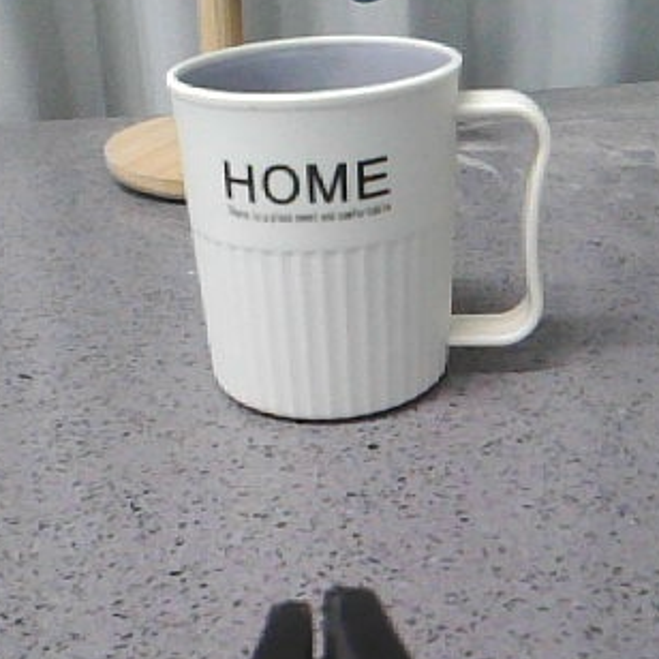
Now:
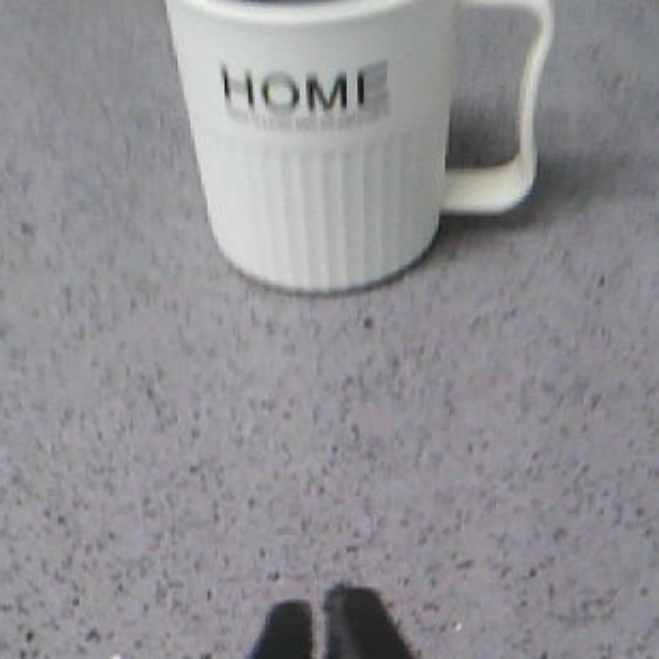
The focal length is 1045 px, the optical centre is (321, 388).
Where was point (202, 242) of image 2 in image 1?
[202, 384]
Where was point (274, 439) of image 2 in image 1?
[267, 546]
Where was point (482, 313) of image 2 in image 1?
[495, 437]
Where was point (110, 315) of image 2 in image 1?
[100, 443]
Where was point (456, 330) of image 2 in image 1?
[467, 451]
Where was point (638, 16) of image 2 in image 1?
[638, 217]
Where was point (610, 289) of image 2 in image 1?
[631, 417]
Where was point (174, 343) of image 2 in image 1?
[165, 465]
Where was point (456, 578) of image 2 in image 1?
out of view
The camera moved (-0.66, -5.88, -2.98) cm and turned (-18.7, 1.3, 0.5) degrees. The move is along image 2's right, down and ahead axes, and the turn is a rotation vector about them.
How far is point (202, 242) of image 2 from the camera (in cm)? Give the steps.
In image 1: (202, 384)
Lens distortion: small
With the camera's turn undone = (202, 384) rotated by (18.7, -1.3, -0.5) degrees = (169, 31)
Parallax in y = 31 − 242 = -211 px
Pixels from centre = 31 − 388 = -357 px
Depth = (focal length × move down − pixels from centre × move ahead) ÷ parallax = (1045 × (-5.88) − (-357) × (-2.98)) ÷ (-211) = (-6144.6 − 1063.86) ÷ (-211) = -7208.46 ÷ (-211) = 34.2 cm
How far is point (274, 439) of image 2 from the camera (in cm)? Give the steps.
In image 1: (267, 546)
Lens distortion: small
With the camera's turn undone = (267, 546) rotated by (18.7, -1.3, -0.5) degrees = (243, 202)
Parallax in y = 202 − 439 = -237 px
Pixels from centre = 202 − 388 = -186 px
Depth = (focal length × move down − pixels from centre × move ahead) ÷ parallax = (1045 × (-5.88) − (-186) × (-2.98)) ÷ (-237) = (-6144.6 − 554.28) ÷ (-237) = -6698.88 ÷ (-237) = 28.3 cm
